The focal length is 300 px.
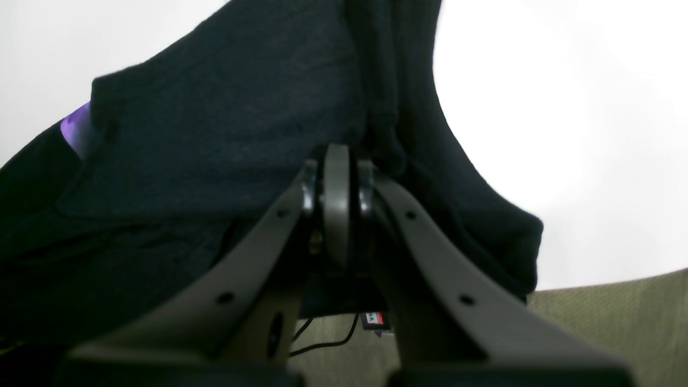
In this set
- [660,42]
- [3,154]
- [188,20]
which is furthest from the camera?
[3,154]

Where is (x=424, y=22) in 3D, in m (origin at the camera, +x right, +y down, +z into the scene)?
(0.040, -0.086, 0.147)

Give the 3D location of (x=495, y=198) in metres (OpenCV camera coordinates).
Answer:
(0.075, 0.002, 0.147)

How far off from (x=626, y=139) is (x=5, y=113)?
454mm

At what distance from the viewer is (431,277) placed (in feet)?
0.204

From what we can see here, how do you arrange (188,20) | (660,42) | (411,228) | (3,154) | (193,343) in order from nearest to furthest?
(193,343) < (411,228) < (660,42) < (188,20) < (3,154)

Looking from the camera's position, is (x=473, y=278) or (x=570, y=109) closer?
(x=473, y=278)

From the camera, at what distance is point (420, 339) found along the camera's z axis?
69mm

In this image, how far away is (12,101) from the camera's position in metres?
0.250

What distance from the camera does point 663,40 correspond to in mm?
129

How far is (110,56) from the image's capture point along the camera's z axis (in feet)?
0.698

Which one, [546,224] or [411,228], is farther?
[546,224]

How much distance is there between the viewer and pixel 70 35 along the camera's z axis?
220 mm

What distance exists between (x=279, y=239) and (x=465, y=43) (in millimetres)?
140

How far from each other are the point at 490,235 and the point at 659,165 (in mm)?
85

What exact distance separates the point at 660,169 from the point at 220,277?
195 millimetres

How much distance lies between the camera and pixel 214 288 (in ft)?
0.198

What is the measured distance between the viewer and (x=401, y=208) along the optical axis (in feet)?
0.283

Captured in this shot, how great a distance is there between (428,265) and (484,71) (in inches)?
4.99

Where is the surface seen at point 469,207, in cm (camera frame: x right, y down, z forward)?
(6.2, 0.7, 14.6)

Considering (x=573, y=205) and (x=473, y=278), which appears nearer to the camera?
(x=473, y=278)

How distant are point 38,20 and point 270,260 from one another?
31.2cm

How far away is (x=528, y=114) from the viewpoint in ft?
0.488
